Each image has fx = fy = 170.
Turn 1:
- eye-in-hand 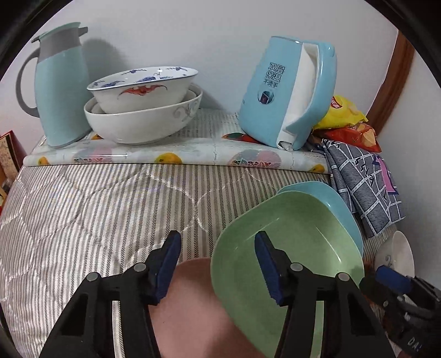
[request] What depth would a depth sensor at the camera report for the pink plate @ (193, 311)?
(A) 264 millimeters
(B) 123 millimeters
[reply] B
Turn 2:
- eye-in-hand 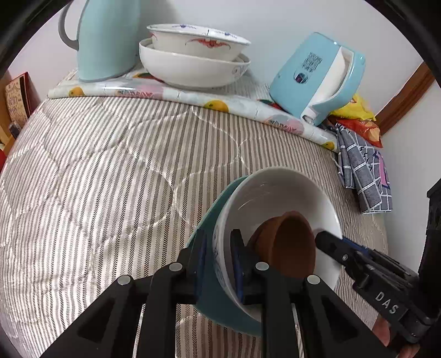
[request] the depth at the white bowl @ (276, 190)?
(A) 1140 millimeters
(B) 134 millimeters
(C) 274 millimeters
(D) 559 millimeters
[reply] B
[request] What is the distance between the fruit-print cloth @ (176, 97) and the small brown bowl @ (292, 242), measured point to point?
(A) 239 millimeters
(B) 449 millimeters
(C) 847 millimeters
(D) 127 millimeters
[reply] A
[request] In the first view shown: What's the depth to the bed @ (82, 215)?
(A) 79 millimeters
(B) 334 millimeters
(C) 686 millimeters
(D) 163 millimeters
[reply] D
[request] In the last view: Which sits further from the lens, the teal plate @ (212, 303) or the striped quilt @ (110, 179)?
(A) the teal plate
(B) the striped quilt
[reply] B
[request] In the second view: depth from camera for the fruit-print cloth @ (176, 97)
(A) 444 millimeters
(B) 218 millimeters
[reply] B
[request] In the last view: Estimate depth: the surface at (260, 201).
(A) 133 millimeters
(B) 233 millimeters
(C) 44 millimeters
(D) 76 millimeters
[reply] A
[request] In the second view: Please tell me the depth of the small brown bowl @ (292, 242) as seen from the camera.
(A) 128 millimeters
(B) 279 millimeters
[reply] A
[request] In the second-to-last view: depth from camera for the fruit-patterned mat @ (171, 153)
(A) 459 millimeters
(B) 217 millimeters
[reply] B
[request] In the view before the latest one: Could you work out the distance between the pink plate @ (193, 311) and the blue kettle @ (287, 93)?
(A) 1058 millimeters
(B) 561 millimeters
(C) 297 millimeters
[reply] C
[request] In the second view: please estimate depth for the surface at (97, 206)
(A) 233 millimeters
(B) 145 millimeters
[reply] B
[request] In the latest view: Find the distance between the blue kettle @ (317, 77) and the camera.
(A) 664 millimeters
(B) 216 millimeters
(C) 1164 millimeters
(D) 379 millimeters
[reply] B
